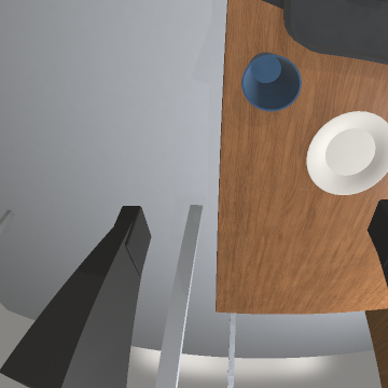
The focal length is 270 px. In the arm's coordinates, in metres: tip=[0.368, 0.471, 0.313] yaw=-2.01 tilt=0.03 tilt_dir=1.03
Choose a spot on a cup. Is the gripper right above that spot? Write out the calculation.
Cup: pixel (270, 82)
Spot straight below the gripper: (249, 67)
Gap right in the picture ≈ 0.041 m
Gap up in the picture ≈ -0.049 m
Picture right, in the arm's axes = (cos(yaw), sin(yaw)) = (cos(-2.01), sin(-2.01)) = (-0.425, -0.905)
Picture up, in the arm's axes = (-sin(yaw), cos(yaw)) = (0.905, -0.425)
Move = gap right × picture right + gap up × picture up = 0.041 × (-0.425, -0.905) + (-0.049) × (0.905, -0.425) = (-0.062, -0.016) m
New position = tip + move = (0.368, 0.471) + (-0.062, -0.016) = (0.306, 0.455) m
Length of the move = √((-0.062)² + (-0.016)²) = 0.064 m
Lined up (within 0.02 m)? 0.064 ≥ 0.02, so no
